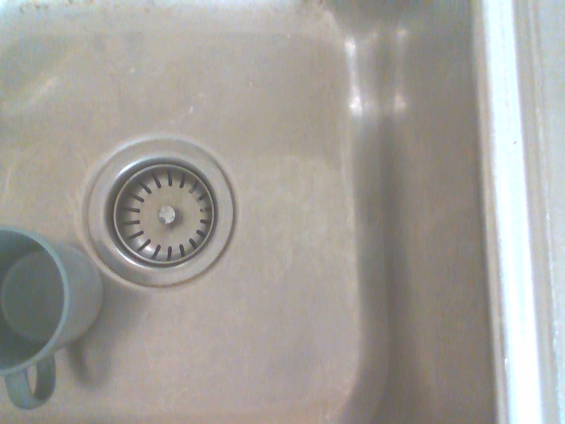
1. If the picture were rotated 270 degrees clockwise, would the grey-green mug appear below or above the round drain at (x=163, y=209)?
Below.
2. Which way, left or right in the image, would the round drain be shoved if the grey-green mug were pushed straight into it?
Right.
